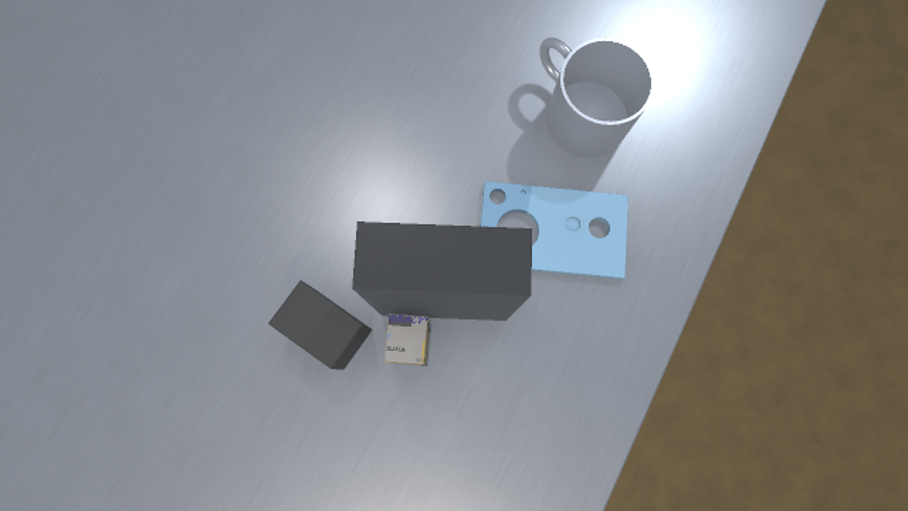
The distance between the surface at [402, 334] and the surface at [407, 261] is 4 in.
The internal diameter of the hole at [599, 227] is 1 in.
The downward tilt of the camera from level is 78°.
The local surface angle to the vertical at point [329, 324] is 90°.
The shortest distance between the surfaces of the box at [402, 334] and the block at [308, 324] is 1 in.
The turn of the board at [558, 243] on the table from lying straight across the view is 6°.
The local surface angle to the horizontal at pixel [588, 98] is 0°.
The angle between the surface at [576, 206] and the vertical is 90°.
